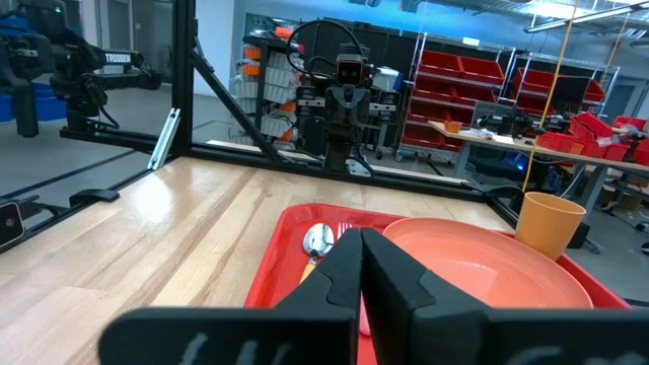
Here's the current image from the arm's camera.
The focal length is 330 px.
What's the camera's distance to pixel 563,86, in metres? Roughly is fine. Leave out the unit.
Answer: 3.41
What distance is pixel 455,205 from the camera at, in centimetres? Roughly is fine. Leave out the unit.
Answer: 71
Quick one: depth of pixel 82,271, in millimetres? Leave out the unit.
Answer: 337
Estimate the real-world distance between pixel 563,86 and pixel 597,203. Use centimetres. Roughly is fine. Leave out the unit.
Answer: 138
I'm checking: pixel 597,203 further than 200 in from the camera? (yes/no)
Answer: No
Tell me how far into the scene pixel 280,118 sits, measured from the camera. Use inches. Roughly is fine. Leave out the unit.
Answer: 108
